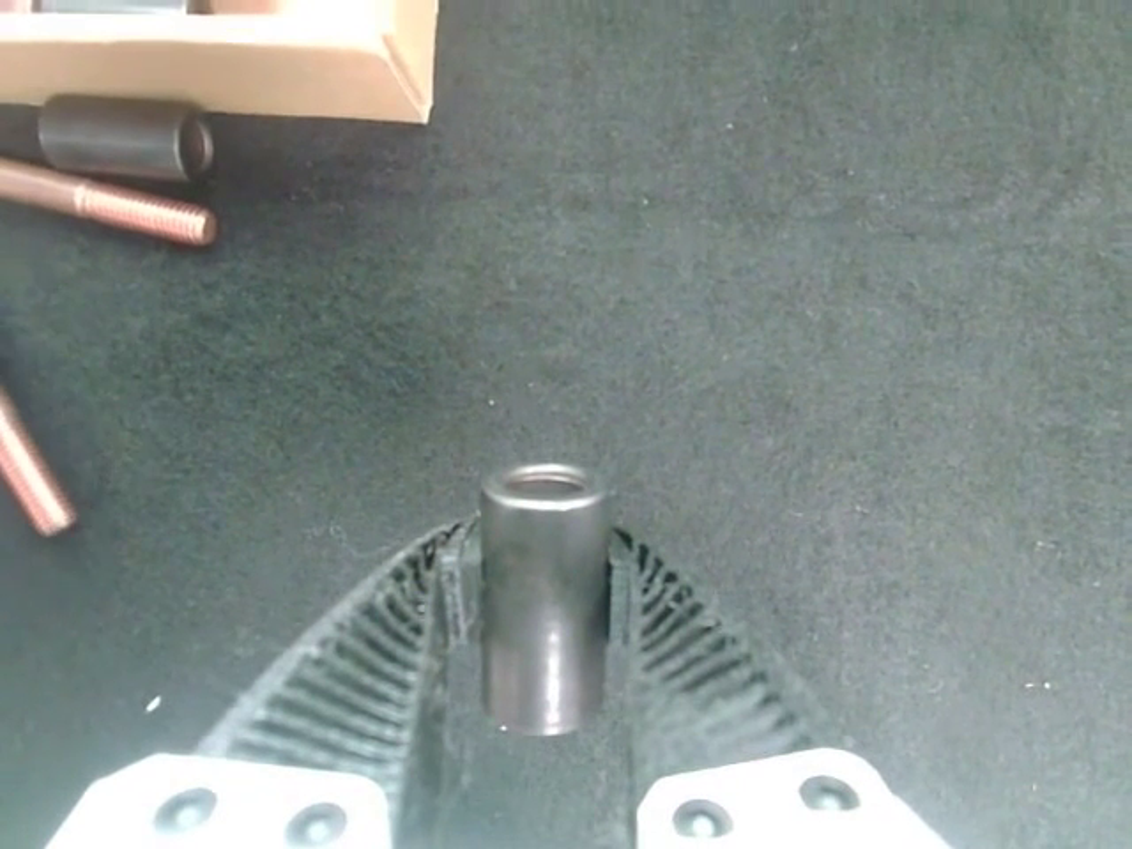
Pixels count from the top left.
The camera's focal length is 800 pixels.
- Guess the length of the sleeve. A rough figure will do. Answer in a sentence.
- I'd guess 4 centimeters.
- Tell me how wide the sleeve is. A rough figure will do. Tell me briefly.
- Something like 2 centimeters.
